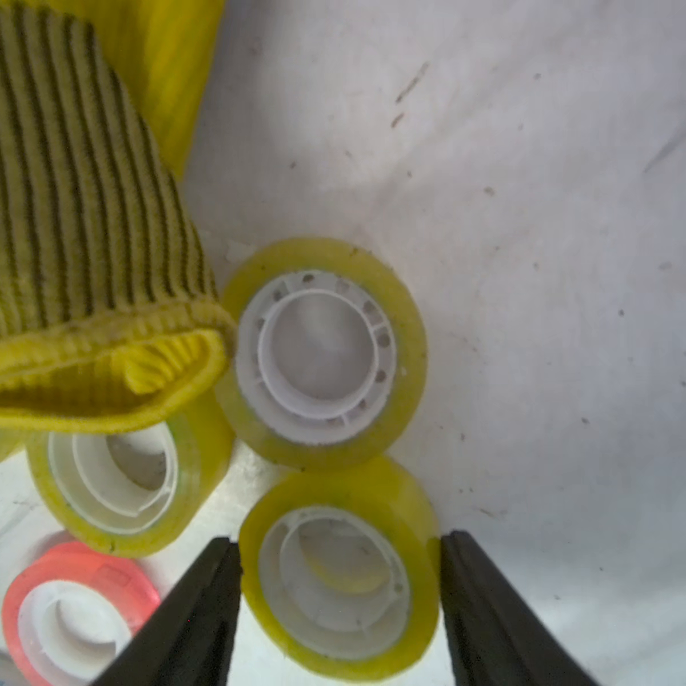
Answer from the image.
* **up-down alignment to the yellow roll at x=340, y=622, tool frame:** down: 16 millimeters
